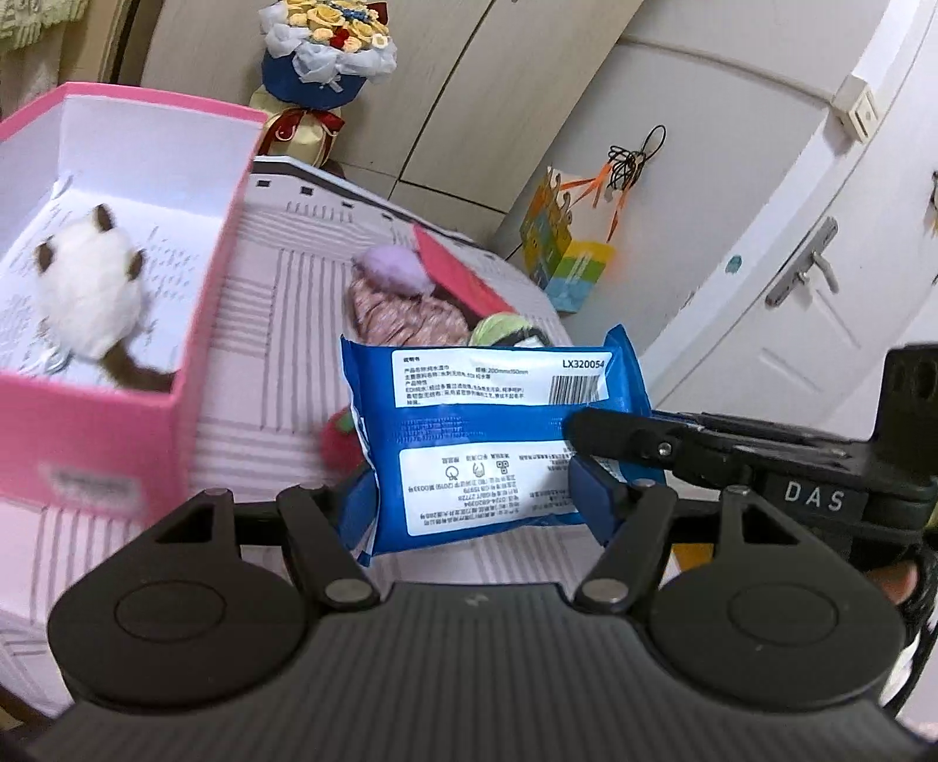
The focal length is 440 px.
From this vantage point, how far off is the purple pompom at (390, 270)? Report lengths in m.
0.318 metres

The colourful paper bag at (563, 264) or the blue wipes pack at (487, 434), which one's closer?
the blue wipes pack

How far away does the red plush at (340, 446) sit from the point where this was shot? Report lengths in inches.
9.5 inches

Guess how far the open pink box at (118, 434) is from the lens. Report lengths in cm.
10.5 centimetres

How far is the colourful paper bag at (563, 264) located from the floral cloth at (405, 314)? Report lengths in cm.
55.9 centimetres

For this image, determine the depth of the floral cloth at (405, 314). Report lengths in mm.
319 millimetres

